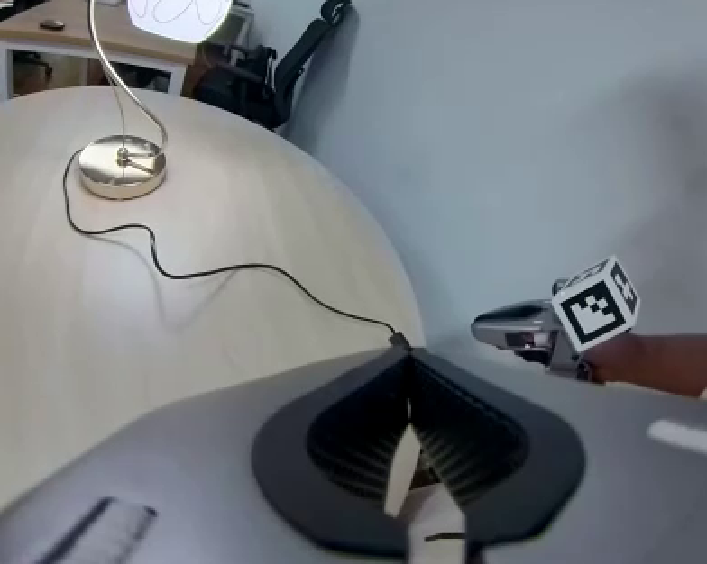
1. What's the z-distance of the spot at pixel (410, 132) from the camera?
About 892 millimetres.
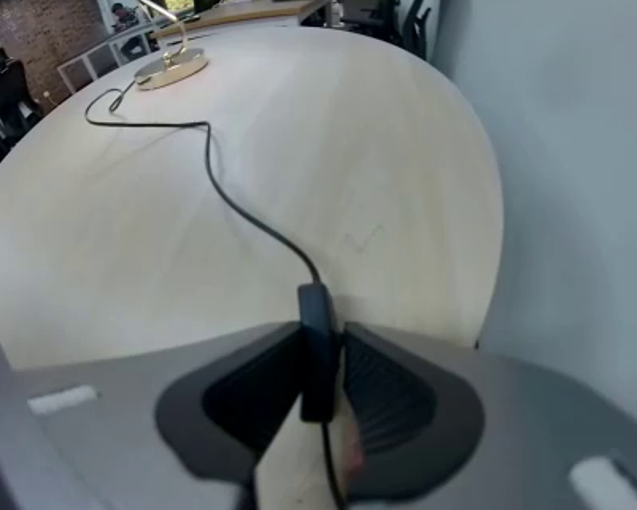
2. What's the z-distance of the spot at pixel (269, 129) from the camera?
About 219 millimetres.
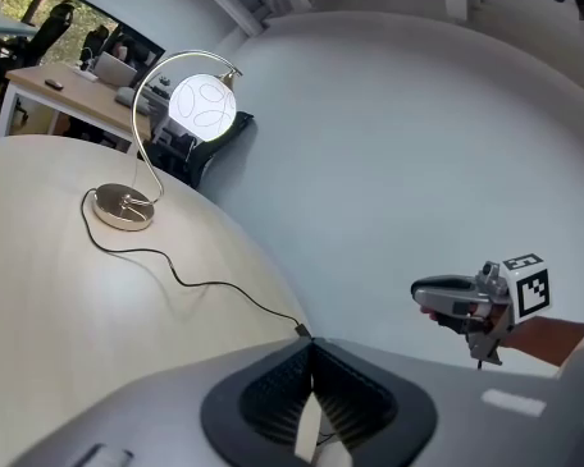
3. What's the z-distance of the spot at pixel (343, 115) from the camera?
About 1113 millimetres.
